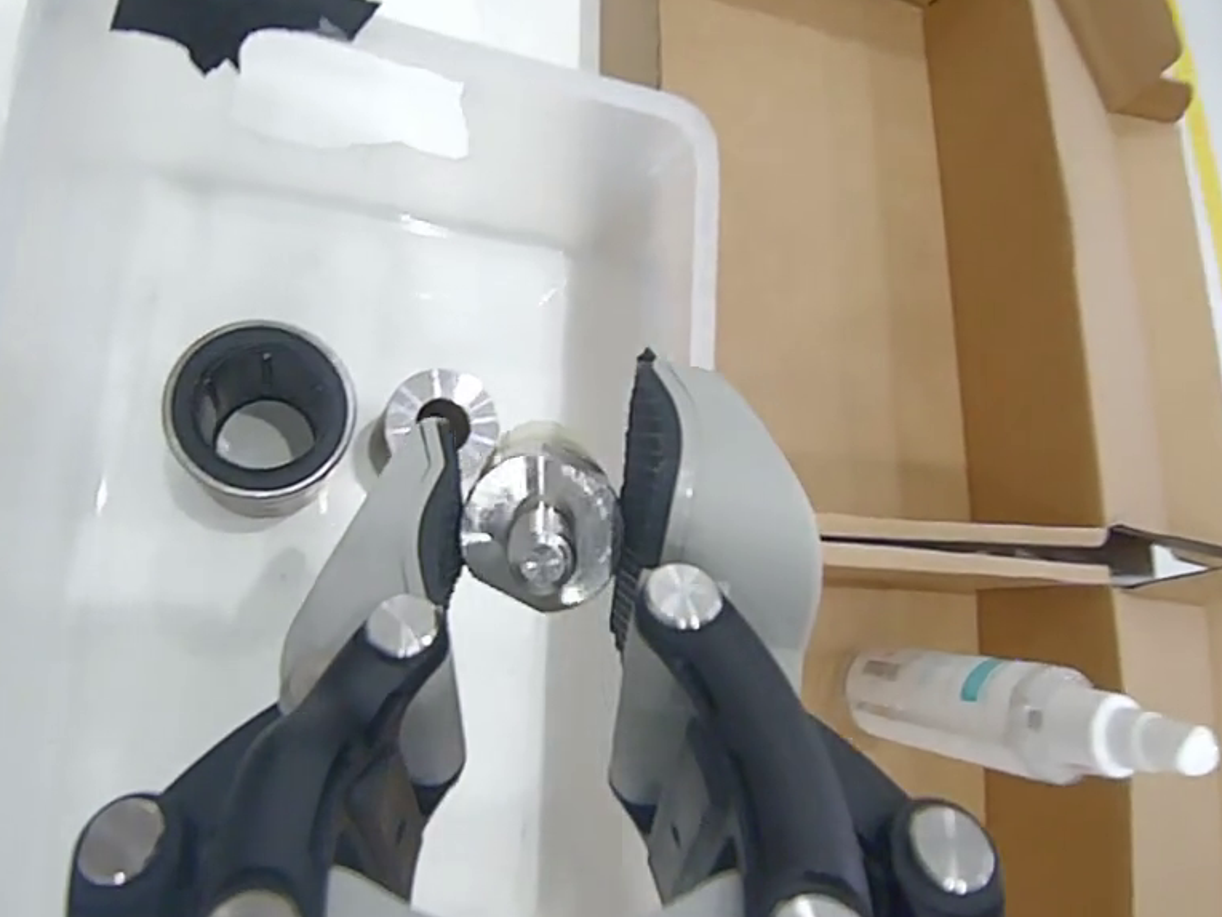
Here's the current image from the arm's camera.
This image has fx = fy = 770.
the white spray bottle located at x=1021, y=716 size along longest axis = 0.136 m
the white spray bottle located at x=1021, y=716 physical width = 0.040 m
the small notched silver disc located at x=437, y=392 ↔ the white spray bottle located at x=1021, y=716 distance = 0.227 m
